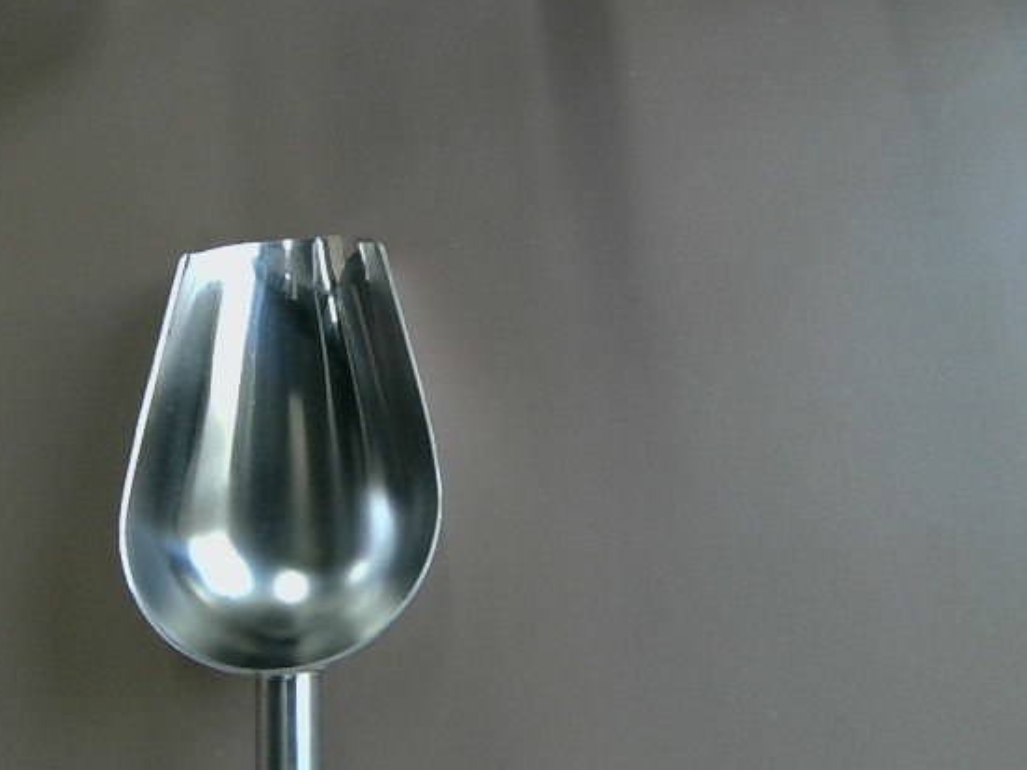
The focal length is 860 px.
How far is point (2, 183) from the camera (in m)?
0.318
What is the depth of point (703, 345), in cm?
29.6
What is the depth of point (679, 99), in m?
0.307
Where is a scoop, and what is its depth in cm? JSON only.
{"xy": [282, 493], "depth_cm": 27.6}
